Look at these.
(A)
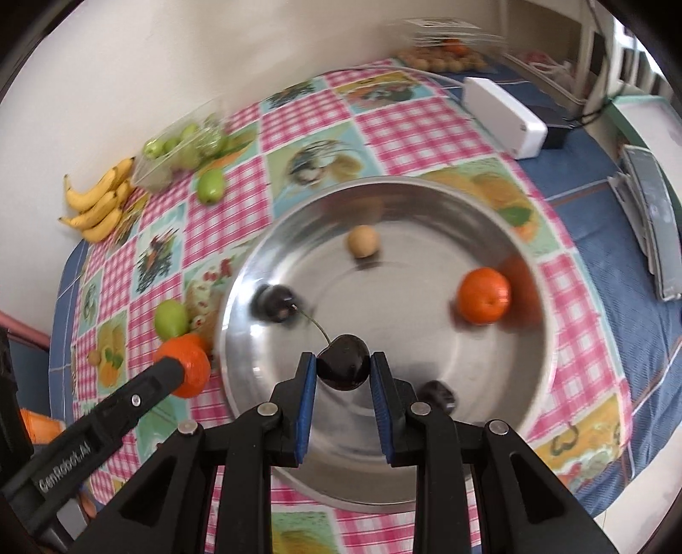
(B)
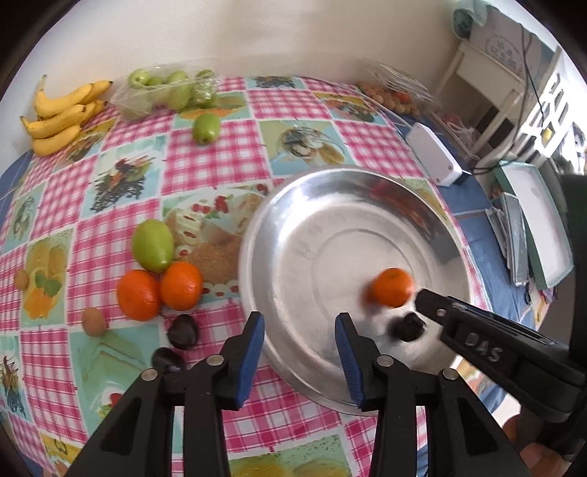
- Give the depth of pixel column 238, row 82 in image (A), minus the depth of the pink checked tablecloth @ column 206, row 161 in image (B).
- 3.7in
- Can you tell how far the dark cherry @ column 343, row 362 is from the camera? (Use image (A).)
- 4.6in
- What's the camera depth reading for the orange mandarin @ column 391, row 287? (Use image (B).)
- 6.8in
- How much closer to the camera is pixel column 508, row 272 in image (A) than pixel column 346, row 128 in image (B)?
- 6.0in
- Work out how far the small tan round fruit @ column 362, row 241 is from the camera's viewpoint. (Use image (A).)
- 7.4in
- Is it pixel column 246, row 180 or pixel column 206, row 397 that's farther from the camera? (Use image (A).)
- pixel column 246, row 180
